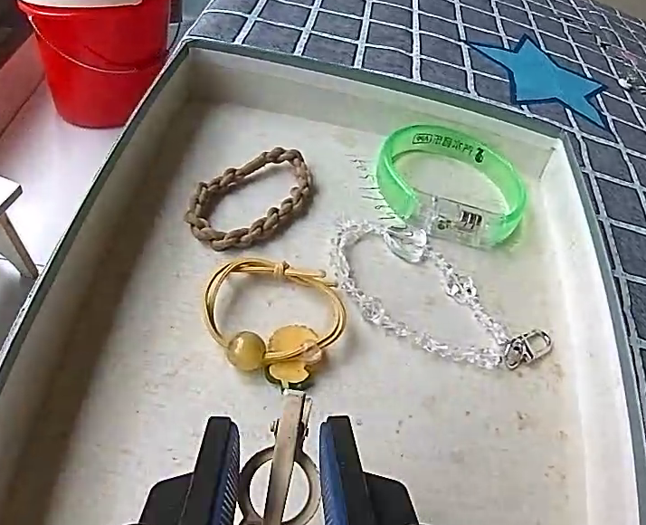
does the red bucket seen at [97, 52] sit further than 80 inches away from the lens
Options: Yes | No
-> No
Is the camera closer to the point at [565, 140] than to the shallow white tray seen at [455, 485]?
Options: No | Yes
-> No
the depth at the point at [190, 300]?
Options: 8 inches | 17 inches | 4 inches
-> 8 inches
Looking at this photo, would you say the point at [445, 482] is nearer to the camera than the beige hair clip seen at [279, 513]?
Options: No | Yes
-> No
Distance of the red bucket seen at [97, 52] relative to the beige hair clip seen at [279, 513]?
Options: 41 inches | 11 inches | 21 inches | 77 inches
-> 41 inches
distance the point at [165, 403] and the shallow white tray seen at [455, 485]
Options: 4 inches | 2 inches
-> 4 inches
If I'm looking through this camera, how far away is the point at [165, 403]?
Options: 14 inches | 52 inches | 7 inches | 27 inches
-> 7 inches
How much distance separates the camera from the point at [365, 447]?
Options: 7 inches | 12 inches
-> 7 inches
